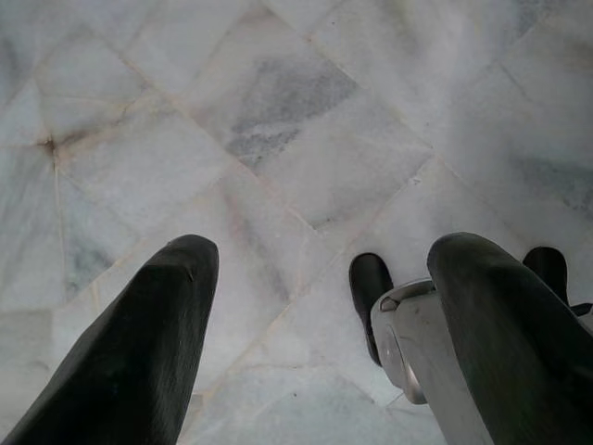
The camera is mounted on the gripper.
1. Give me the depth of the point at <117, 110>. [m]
0.709 meters
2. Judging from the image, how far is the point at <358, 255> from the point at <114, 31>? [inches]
24.6 inches
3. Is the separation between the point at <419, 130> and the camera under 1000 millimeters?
yes
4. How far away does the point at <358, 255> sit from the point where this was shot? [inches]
25.7 inches
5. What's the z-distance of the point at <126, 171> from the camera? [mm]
701 millimeters
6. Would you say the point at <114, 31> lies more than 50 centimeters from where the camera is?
yes
